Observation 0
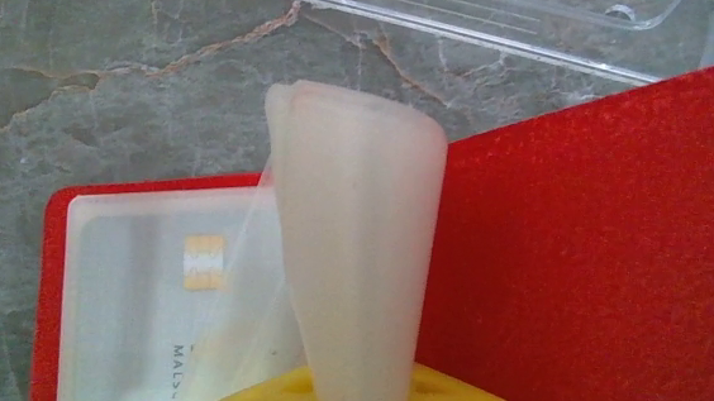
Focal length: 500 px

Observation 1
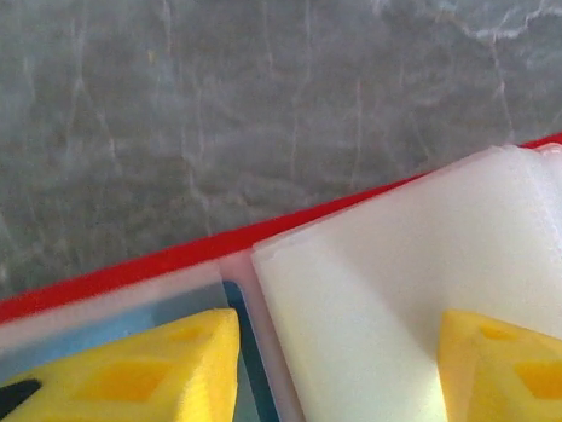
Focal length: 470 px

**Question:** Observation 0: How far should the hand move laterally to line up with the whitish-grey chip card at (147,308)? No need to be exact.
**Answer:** Left by 5 centimetres.

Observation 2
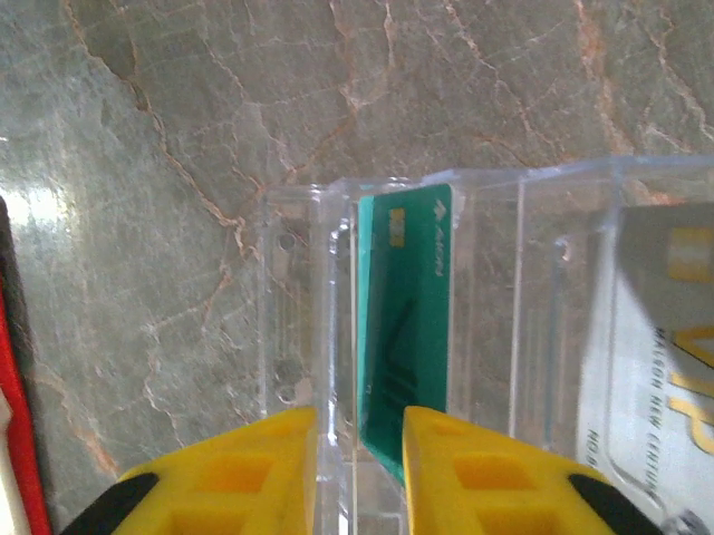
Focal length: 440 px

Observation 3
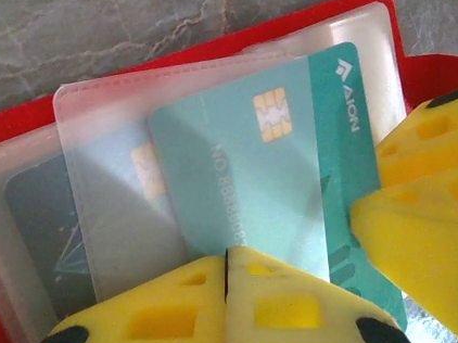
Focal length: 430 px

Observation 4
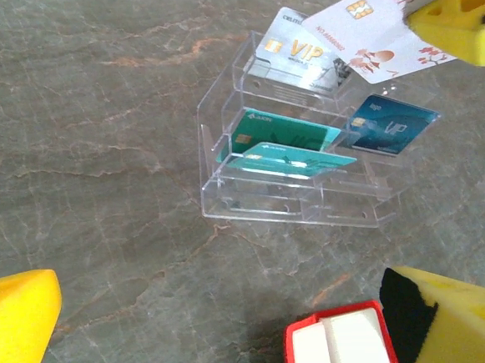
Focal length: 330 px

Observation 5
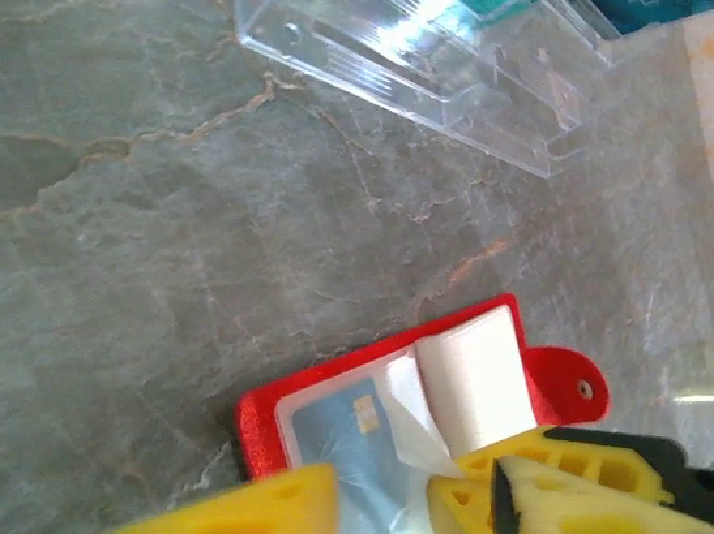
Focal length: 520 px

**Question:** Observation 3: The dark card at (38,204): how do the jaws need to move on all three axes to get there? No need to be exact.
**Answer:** Left by 3 centimetres / up by 3 centimetres / back by 1 centimetre.

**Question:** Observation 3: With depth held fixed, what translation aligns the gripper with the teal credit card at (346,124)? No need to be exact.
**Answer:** Right by 3 centimetres / up by 2 centimetres.

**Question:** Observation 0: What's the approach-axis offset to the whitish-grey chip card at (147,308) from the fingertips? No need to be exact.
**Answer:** 2 centimetres.

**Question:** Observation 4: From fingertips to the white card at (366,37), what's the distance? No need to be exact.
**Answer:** 15 centimetres.

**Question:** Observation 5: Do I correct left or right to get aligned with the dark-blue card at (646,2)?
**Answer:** Right.

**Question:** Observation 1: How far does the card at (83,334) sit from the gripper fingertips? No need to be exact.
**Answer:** 6 centimetres.

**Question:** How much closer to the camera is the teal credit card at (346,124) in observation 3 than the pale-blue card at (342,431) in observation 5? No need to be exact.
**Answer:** 5 centimetres.

